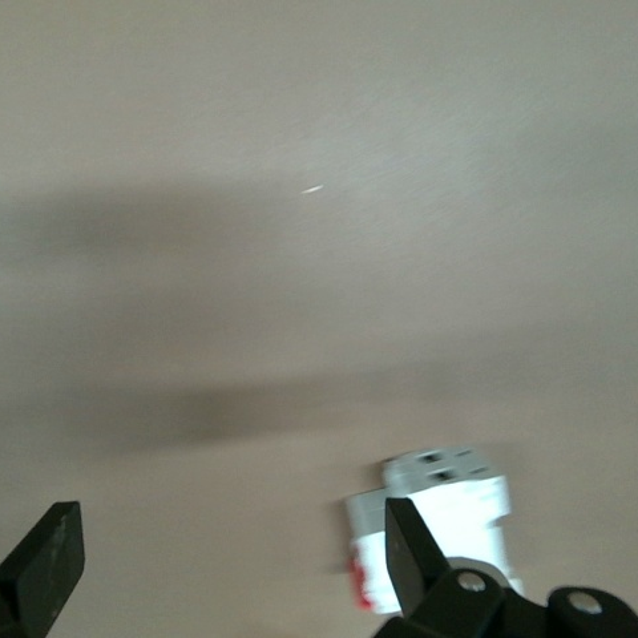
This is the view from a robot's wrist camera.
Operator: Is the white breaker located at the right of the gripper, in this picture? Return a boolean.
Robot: True
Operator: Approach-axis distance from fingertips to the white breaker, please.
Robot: 6.7 centimeters.
